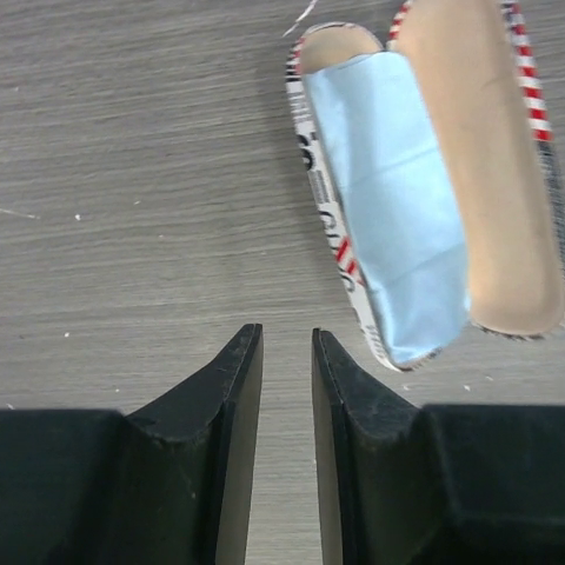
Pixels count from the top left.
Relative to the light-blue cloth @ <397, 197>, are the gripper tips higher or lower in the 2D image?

lower

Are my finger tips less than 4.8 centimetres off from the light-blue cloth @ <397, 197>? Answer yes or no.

no

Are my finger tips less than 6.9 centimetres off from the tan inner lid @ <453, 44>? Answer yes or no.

no

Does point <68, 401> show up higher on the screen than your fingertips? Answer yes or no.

no

